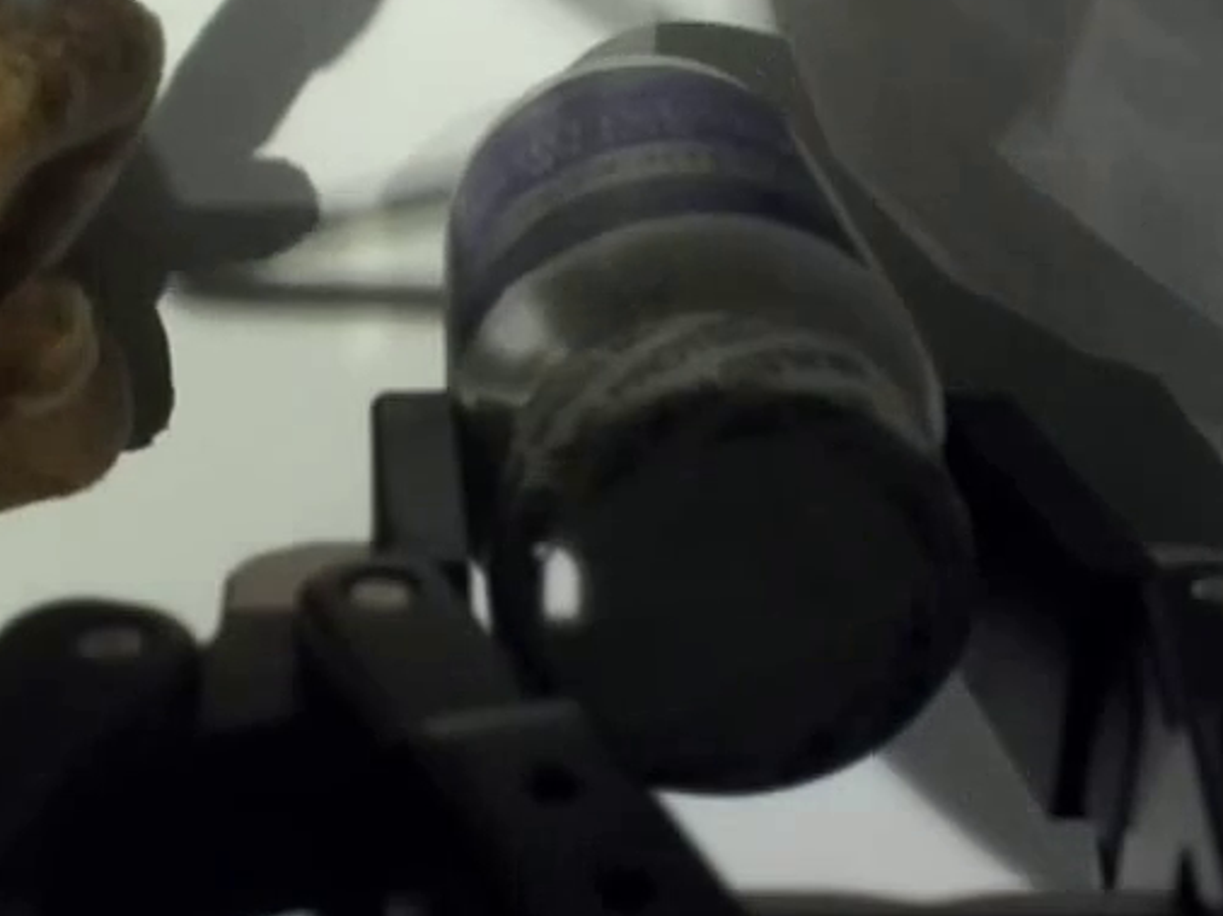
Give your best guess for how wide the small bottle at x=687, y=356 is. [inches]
Somewhere near 1.6in.
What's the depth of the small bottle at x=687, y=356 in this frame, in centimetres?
Its depth is about 14.5cm.
